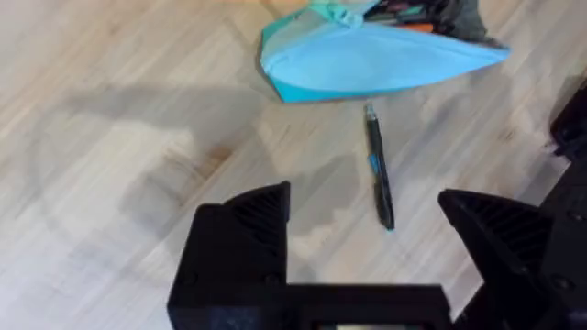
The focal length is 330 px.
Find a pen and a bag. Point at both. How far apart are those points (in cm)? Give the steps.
Pen: pixel (381, 167), depth ~ 36.7 cm
Bag: pixel (367, 57), depth ~ 28.3 cm
Offset in the image plane ~ 9.9 cm
Depth offset = 36.7 - 28.3 = 8.4 cm
Straight-line distance = sqrt(offset in the image plane**2 + depth offset**2) = sqrt(9.9**2 + 8.4**2) = 13.0 cm
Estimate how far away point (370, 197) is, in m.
0.37
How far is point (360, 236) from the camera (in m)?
0.38
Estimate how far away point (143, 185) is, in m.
0.30
